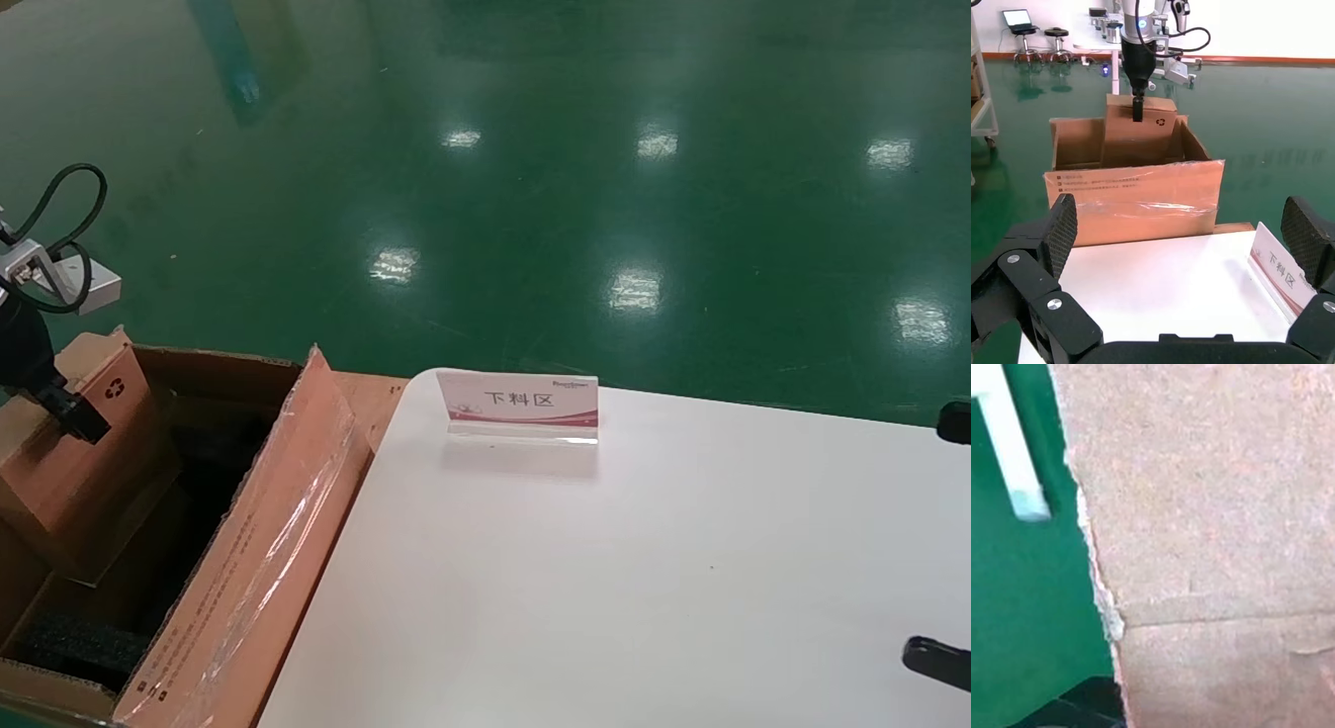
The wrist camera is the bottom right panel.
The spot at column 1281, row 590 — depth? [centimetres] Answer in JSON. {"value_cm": 11.6}
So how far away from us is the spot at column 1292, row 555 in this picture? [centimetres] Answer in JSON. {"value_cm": 11.4}
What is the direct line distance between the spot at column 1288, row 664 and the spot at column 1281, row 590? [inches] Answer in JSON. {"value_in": 0.5}
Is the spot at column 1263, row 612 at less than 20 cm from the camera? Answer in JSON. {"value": true}
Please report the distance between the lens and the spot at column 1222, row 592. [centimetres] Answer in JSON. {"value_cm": 11.9}
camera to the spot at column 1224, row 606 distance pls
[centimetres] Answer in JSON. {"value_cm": 12.0}
